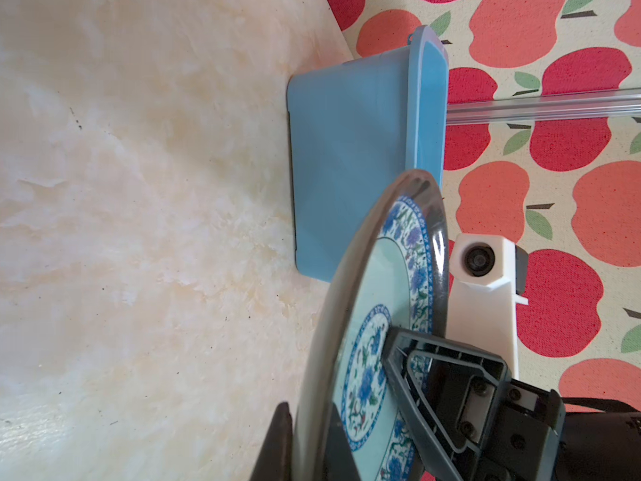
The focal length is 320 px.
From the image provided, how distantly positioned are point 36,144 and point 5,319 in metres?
0.107

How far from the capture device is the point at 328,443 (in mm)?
75

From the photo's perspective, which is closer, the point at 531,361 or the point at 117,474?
the point at 117,474

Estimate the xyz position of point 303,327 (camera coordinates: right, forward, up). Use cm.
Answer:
(-3.2, 55.6, -14.3)

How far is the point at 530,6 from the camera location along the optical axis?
0.509 m

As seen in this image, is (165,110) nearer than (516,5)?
Yes

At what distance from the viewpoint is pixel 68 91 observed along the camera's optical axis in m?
0.207

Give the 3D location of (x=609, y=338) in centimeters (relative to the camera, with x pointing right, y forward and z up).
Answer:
(50.1, 58.3, -15.9)

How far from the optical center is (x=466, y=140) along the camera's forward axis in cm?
75.7

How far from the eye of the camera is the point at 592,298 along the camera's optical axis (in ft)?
1.977

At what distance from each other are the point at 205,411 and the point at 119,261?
200mm

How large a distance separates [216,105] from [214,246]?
141 millimetres

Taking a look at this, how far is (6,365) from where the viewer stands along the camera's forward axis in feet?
0.637

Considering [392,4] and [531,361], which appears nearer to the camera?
[392,4]

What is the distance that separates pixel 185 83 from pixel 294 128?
0.578ft

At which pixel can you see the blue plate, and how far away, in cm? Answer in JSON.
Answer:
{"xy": [362, 365], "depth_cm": 12.9}

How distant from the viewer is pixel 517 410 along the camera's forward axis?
0.594 feet

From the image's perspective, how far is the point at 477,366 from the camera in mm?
174
